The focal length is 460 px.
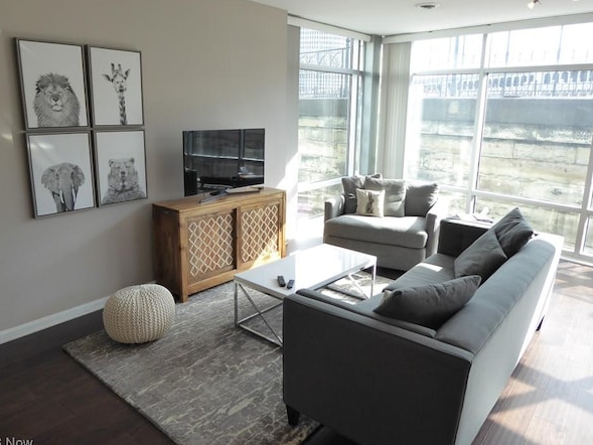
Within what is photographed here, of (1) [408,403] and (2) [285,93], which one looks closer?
(1) [408,403]

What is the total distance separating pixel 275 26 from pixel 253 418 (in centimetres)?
369

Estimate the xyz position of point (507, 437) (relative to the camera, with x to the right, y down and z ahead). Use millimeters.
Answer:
(1063, 1081, 2330)

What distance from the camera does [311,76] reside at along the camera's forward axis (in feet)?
17.7

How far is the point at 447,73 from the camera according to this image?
584 centimetres

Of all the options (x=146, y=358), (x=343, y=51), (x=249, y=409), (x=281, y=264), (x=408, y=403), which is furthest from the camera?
(x=343, y=51)

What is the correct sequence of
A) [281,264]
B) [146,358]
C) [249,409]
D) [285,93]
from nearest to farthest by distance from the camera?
[249,409] → [146,358] → [281,264] → [285,93]

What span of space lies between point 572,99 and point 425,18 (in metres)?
1.79

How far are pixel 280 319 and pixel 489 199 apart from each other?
3.56m

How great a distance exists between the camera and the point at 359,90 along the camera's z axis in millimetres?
6245

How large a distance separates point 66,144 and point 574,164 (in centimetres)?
495

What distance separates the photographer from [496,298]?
210 centimetres

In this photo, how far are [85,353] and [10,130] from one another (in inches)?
59.4

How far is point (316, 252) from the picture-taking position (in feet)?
12.7

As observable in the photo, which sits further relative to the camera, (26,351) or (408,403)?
(26,351)

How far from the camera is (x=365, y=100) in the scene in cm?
629

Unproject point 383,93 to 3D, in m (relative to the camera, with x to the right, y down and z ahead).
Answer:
(1.21, -1.81, 6.40)

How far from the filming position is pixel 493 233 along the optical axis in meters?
3.20

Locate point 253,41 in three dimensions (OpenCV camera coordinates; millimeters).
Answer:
(-419, -1748, 4400)

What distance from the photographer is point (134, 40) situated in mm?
3465

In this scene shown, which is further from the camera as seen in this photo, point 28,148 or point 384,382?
point 28,148

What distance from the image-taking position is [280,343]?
312 cm

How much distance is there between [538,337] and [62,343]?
334cm
